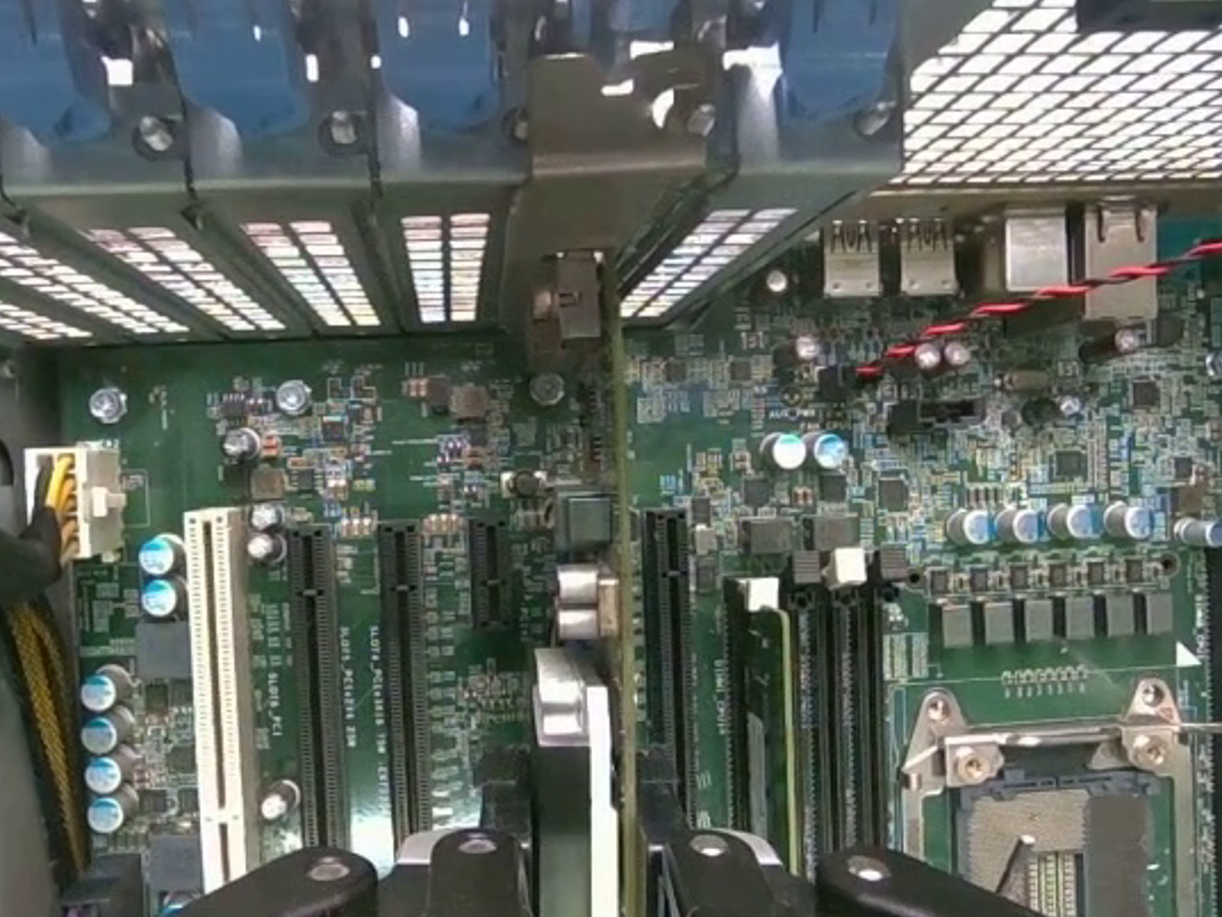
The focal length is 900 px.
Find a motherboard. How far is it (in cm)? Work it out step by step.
Position in the image: (920, 624)
Edges: (121, 552), (1207, 625)
Span in the image = sqrt((1207 - 121)^2 + (625 - 552)^2) = 1088 px
True span ≈ 26.8 cm
Distance = focal length * true span / span in the image = 900 * 26.8 / 1088 = 22.2 cm
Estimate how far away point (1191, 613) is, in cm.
22.5
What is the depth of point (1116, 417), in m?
0.22
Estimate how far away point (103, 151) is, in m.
0.10
